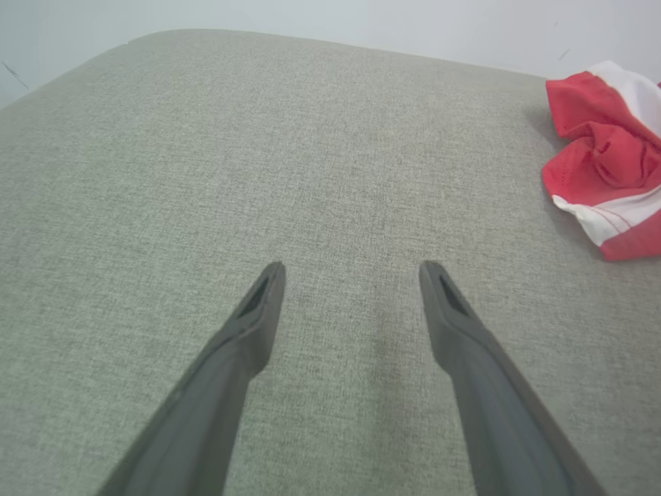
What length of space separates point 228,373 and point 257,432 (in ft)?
0.219

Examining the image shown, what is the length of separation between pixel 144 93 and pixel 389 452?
0.947 feet

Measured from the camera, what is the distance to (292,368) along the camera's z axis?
0.437 feet

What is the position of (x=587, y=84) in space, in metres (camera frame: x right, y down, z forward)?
(0.172, -0.110, 0.212)

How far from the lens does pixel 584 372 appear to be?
0.132m

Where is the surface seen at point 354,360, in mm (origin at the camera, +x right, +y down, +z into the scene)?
(10, 46, 135)

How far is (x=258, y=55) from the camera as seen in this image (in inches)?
12.57

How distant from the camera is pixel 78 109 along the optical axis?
0.243 meters

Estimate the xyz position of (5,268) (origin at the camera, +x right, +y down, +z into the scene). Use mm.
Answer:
(-152, 9, 155)

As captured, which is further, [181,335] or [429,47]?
[429,47]

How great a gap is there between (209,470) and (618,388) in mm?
162

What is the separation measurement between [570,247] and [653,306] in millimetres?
47

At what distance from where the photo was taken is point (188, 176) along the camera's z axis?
0.628ft

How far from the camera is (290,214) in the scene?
17.6cm

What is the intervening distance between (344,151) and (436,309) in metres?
0.145

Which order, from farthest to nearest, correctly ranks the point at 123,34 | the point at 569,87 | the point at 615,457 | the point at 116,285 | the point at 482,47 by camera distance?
1. the point at 123,34
2. the point at 482,47
3. the point at 569,87
4. the point at 116,285
5. the point at 615,457

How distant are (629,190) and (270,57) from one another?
0.301 meters

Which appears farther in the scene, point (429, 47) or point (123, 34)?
point (123, 34)

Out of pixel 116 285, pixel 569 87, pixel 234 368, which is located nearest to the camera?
pixel 234 368

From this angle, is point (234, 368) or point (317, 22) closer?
point (234, 368)

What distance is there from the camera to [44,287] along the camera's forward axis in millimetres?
150

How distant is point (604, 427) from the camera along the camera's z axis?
0.395 ft

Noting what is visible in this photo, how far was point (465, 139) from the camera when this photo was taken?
225mm
